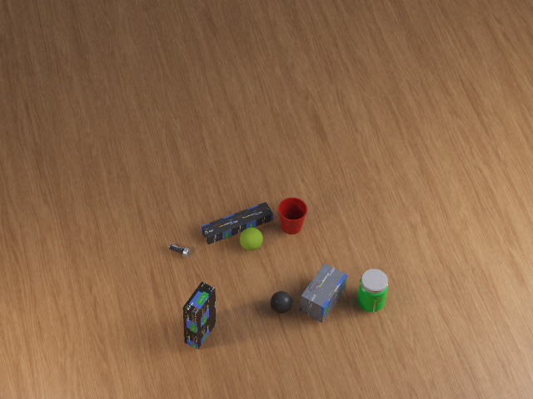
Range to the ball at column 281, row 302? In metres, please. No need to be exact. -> 3.2 meters
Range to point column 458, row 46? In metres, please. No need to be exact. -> 3.8 meters
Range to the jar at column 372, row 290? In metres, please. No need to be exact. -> 3.1 meters
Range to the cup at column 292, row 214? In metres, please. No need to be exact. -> 3.4 meters
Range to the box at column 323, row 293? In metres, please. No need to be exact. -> 3.2 meters
